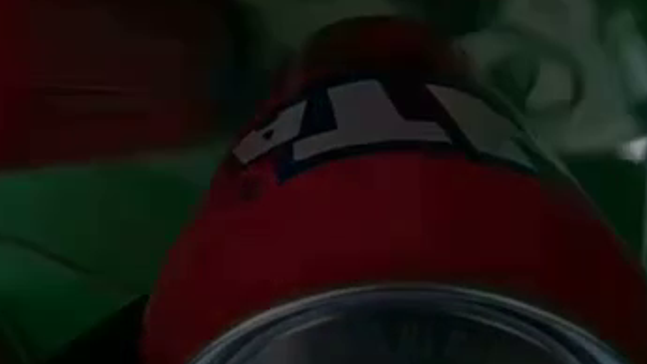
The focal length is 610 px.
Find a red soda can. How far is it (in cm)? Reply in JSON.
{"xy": [406, 297], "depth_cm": 6.3}
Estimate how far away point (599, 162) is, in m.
0.188
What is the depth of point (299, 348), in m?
0.065
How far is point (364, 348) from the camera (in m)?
0.065
